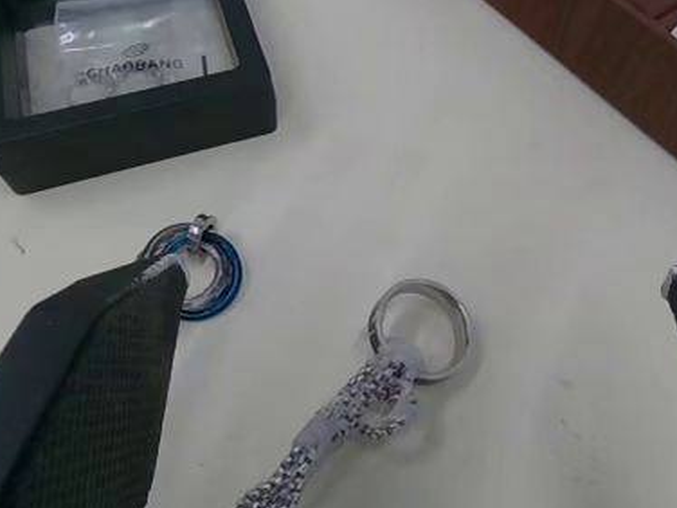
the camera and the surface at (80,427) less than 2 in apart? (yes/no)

No

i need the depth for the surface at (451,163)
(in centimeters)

17.6

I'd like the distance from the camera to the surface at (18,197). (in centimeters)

17.4

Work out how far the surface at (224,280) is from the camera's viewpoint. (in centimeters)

15.7

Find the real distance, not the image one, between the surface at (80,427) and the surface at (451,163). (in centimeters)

12.5

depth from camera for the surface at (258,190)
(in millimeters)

173

